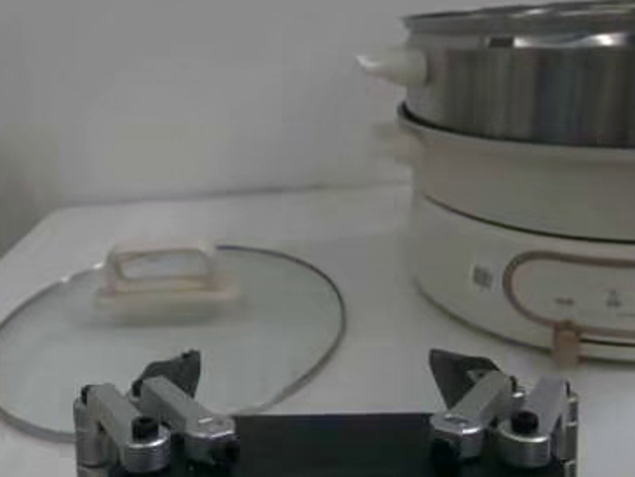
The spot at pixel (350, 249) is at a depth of 58.5 cm.
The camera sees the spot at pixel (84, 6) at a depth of 68.6 cm.
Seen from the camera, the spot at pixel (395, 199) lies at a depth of 72.1 cm.
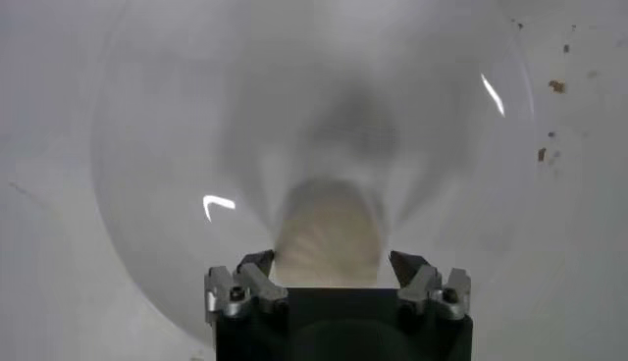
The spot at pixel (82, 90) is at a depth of 22.6 cm.
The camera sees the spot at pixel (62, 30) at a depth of 21.9 cm.
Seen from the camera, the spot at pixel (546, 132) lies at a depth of 26.5 cm.
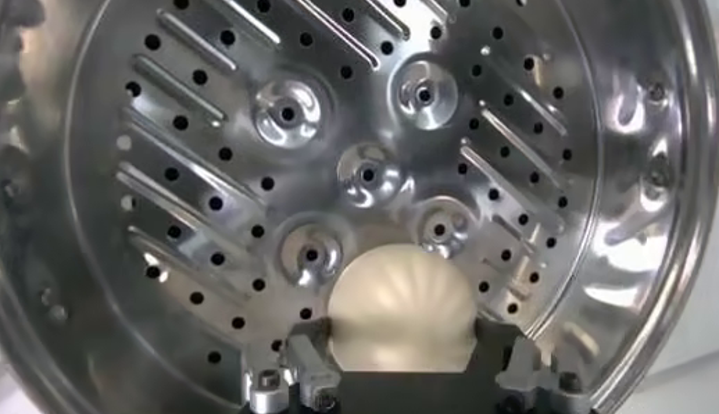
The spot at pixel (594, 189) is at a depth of 26.2 cm.
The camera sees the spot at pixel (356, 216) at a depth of 23.9 cm.
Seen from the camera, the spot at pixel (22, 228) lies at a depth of 17.5 cm.
